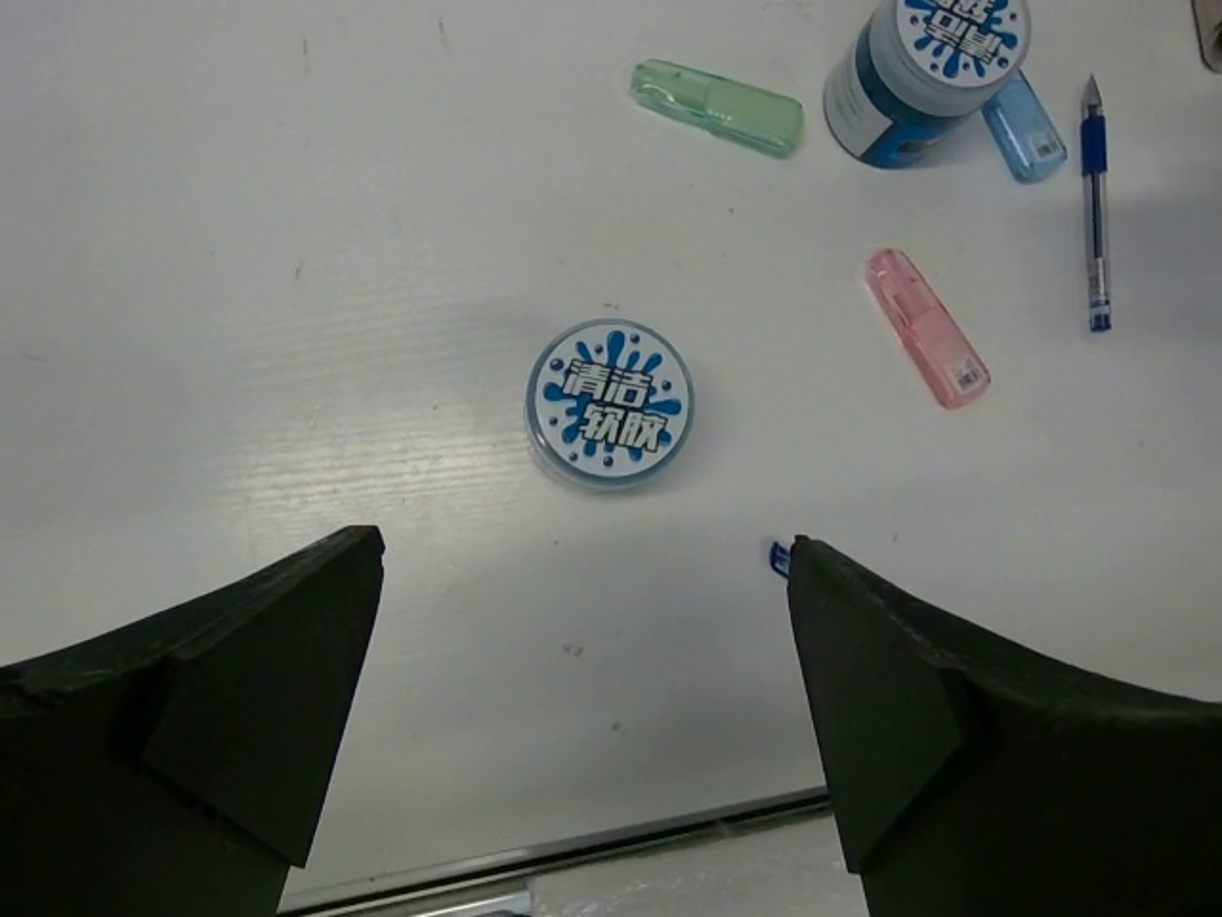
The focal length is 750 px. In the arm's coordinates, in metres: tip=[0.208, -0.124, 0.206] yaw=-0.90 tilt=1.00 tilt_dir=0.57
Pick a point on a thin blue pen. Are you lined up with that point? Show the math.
Thin blue pen: pixel (1093, 104)
Spot straight below the gripper: (533, 549)
Error right in the picture ≈ 0.287 m
Error up in the picture ≈ 0.233 m
Picture right, in the arm's axes = (cos(yaw), sin(yaw)) = (cos(-0.90), sin(-0.90)) = (0.622, -0.783)
Picture up, in the arm's axes = (-sin(yaw), cos(yaw)) = (0.783, 0.622)
Move = error right × picture right + error up × picture up = 0.287 × (0.622, -0.783) + 0.233 × (0.783, 0.622) = (0.361, -0.080) m
New position = tip + move = (0.208, -0.124) + (0.361, -0.080) = (0.569, -0.204) m
Length of the move = √(0.361² + (-0.080)²) = 0.370 m
Lined up (within 0.02 m)? 0.370 ≥ 0.02, so no
